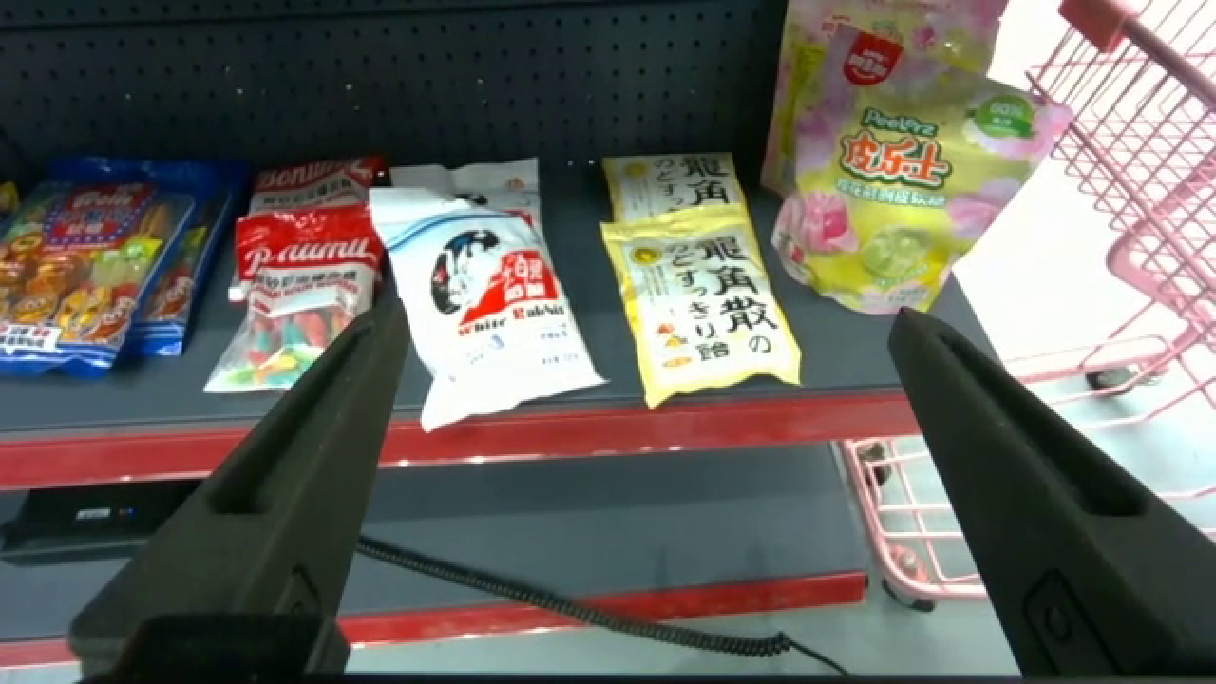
Input: What's the grasp width for the yellow bag @ (703, 312)? [cm] Use a full sentence.
Output: The true width of the yellow bag @ (703, 312) is 11.9 centimetres.
